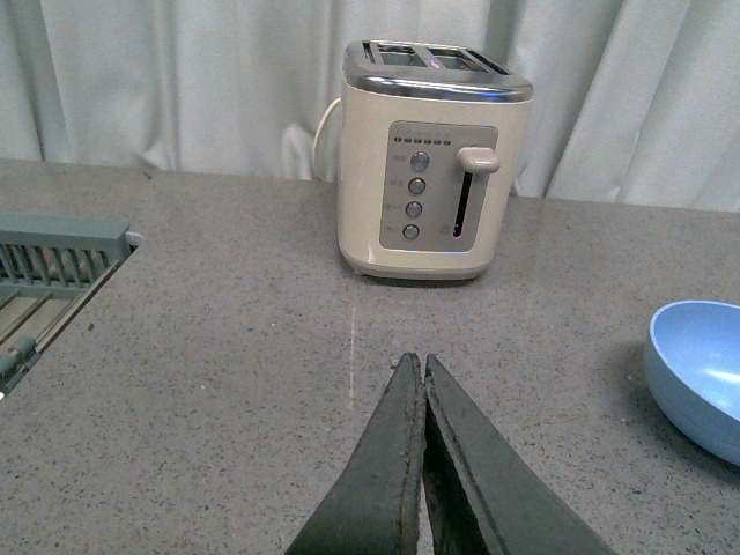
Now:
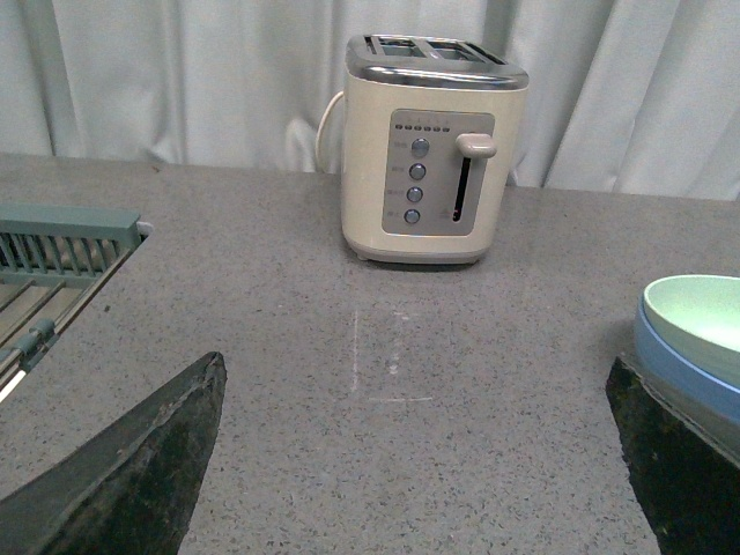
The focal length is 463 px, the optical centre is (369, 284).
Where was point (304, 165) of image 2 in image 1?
[301, 173]
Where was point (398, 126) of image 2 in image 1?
[397, 139]
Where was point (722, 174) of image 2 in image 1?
[727, 185]
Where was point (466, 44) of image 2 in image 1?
[468, 51]
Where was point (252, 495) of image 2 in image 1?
[238, 537]
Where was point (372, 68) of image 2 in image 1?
[371, 78]
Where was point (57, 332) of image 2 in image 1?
[38, 351]
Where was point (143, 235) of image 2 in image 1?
[133, 246]
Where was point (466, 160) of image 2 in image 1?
[468, 174]
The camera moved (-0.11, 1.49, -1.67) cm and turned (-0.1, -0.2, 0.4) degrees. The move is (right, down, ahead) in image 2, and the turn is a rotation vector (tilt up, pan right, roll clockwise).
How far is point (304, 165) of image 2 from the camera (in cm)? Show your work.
Match in image 1: (301, 173)
Lens distortion: small
With the camera's turn undone = (301, 173) rotated by (0.1, 0.2, -0.4) degrees = (302, 173)
Parallax in y = 173 − 165 = 8 px, too small to triangulate
Depth ≈ 69.2 cm
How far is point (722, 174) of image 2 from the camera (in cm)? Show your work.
Match in image 1: (727, 185)
Lens distortion: small
With the camera's turn undone = (727, 185) rotated by (0.1, 0.2, -0.4) degrees = (729, 181)
Parallax in x = 729 − 722 = 7 px, too small to triangulate
Depth ≈ 67.4 cm
